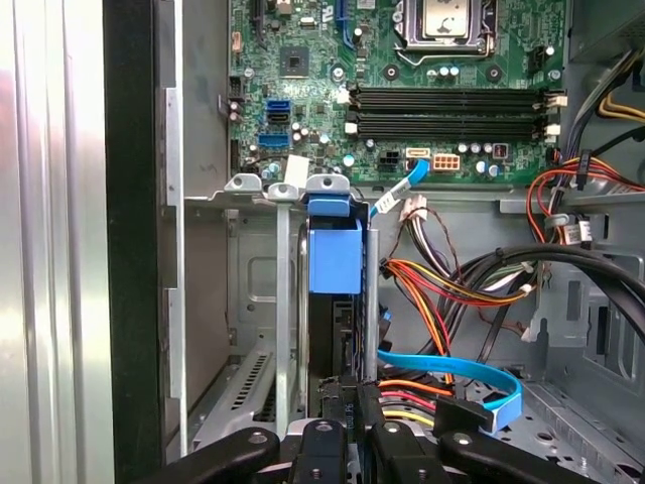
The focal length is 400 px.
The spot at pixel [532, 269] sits 0.288 m from the camera.
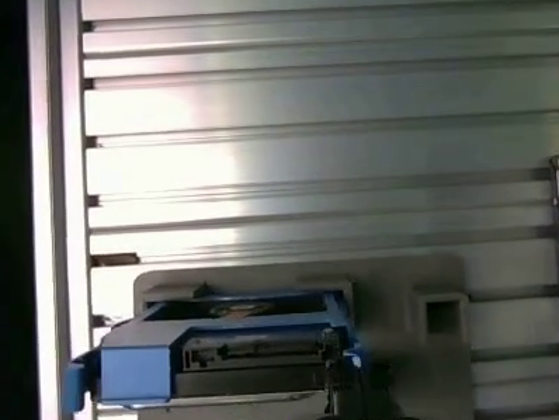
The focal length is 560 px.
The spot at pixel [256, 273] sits 0.373 m from the camera.
